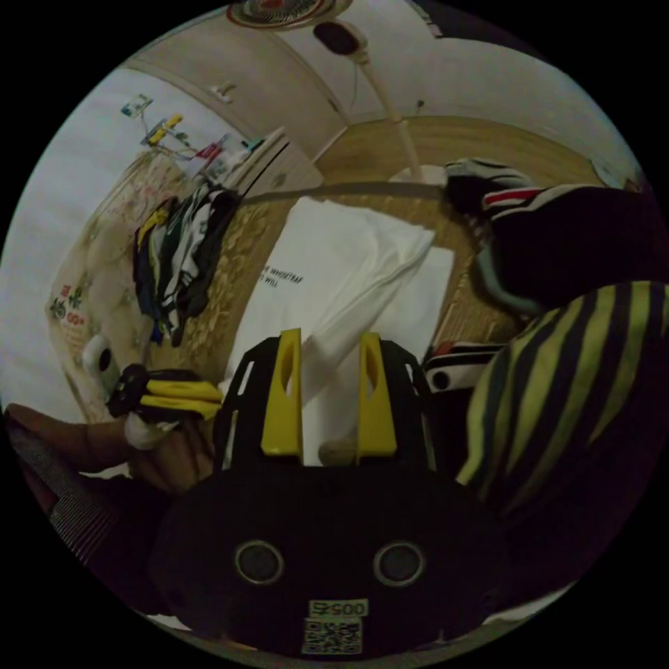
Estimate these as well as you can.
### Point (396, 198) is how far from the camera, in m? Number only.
0.356

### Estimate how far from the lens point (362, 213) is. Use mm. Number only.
375

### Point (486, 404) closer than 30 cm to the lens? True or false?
true

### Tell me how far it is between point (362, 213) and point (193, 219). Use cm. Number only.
92.4

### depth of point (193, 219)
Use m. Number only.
0.731

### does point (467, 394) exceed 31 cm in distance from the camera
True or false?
false

